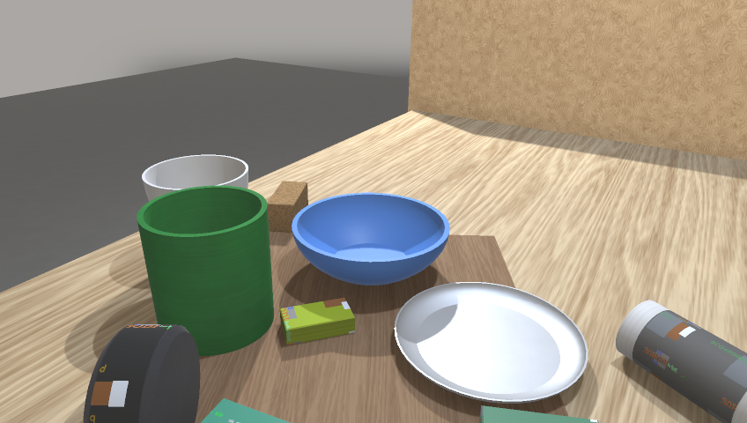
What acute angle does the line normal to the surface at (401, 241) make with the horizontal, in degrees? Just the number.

53

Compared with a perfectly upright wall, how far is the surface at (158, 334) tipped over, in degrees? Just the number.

81

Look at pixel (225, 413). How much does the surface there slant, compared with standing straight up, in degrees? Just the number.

90

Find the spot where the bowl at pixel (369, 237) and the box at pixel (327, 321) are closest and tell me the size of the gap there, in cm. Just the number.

1.7

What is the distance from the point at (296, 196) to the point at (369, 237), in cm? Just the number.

10.4

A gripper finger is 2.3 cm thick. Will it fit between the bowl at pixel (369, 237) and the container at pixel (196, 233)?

Yes.

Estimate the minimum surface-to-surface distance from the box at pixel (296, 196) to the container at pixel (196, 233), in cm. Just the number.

12.0

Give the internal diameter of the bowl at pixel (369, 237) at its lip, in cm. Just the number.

14.2

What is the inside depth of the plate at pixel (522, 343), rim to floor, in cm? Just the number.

1.1

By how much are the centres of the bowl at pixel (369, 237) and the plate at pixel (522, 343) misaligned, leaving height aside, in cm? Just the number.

15.2

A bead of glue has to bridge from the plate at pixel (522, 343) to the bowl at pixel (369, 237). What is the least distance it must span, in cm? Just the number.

1.7

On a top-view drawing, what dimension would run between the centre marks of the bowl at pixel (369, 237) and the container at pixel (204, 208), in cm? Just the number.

15.7

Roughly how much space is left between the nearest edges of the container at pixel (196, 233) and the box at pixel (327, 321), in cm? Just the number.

0.7

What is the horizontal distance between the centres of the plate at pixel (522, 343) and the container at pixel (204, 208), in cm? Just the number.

22.4

